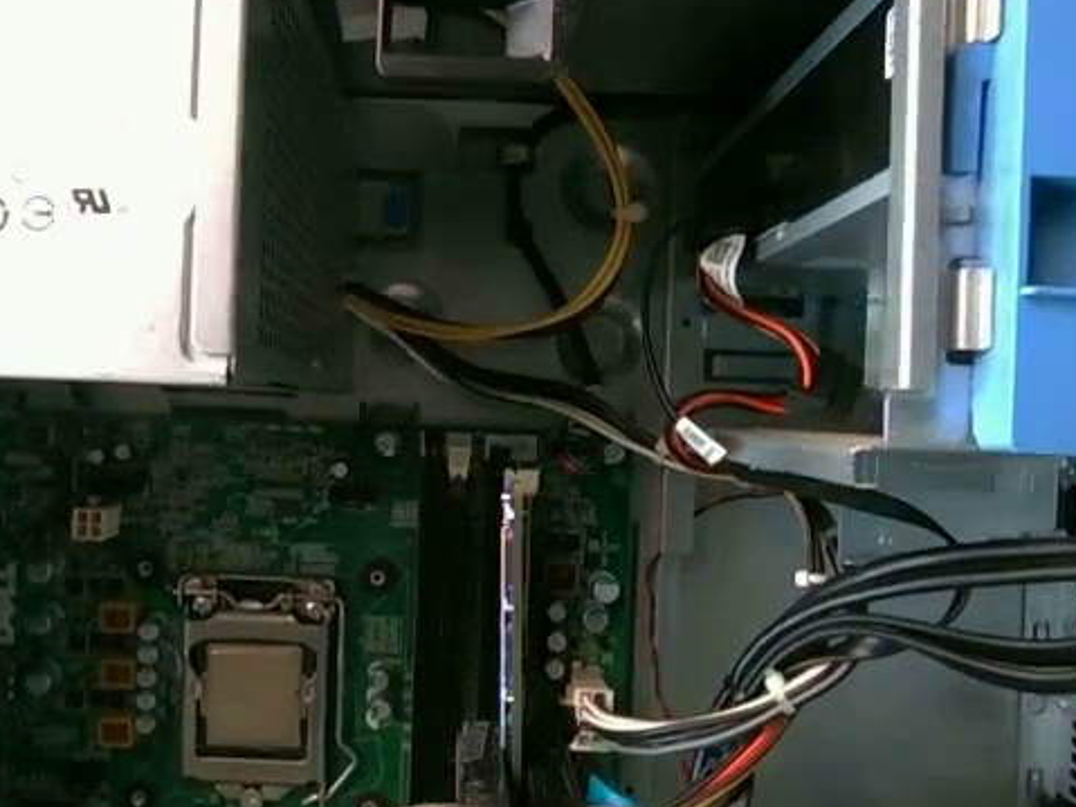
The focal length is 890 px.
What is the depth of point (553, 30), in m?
0.146
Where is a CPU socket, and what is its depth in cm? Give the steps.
Position in the image: (259, 632)
Endpoints: (258, 578), (258, 792)
Apparent span = 792 − 578 = 214 px
True span ≈ 6.8 cm
Depth = focal length × true span / apparent span = 890 × 6.8 / 214 = 28.3 cm
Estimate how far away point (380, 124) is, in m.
0.296
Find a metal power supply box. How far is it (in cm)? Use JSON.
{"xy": [43, 142], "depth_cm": 14.4}
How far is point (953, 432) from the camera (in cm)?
14.0
